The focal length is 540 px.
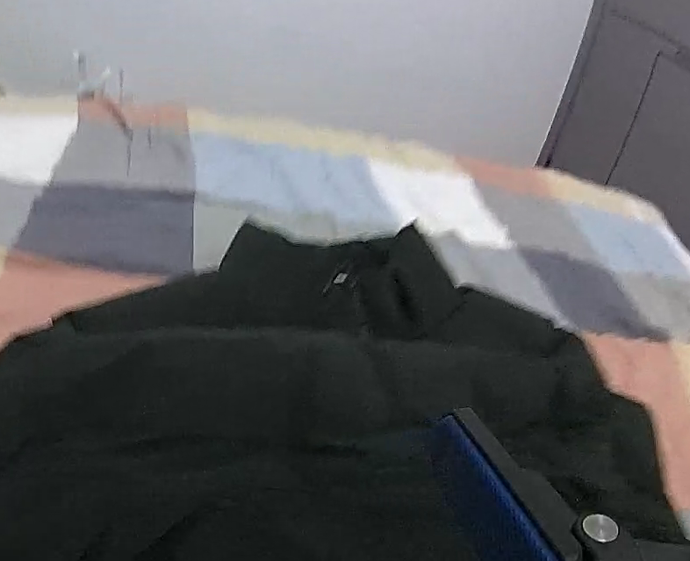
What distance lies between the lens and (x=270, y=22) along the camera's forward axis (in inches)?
60.77

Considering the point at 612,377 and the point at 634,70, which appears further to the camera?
the point at 634,70

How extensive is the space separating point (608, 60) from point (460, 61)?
1.930ft

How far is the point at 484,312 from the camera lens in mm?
482

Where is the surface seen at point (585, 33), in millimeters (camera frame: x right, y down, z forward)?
(979, -896, 1780)

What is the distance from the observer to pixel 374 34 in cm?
164.4

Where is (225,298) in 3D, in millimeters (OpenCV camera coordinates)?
(-94, 15, 418)

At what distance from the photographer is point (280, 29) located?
1.564m

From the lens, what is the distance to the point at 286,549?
23.2 cm

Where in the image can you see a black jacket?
[269,455]

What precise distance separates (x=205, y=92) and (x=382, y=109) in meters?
0.611

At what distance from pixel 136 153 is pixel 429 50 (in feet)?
4.465

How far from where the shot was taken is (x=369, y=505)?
0.262 meters

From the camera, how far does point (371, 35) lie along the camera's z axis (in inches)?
64.63

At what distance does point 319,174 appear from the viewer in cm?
72.6

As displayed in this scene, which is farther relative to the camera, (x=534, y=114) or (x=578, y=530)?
(x=534, y=114)

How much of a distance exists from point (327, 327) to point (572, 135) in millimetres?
1861

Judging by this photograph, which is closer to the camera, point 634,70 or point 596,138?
point 634,70
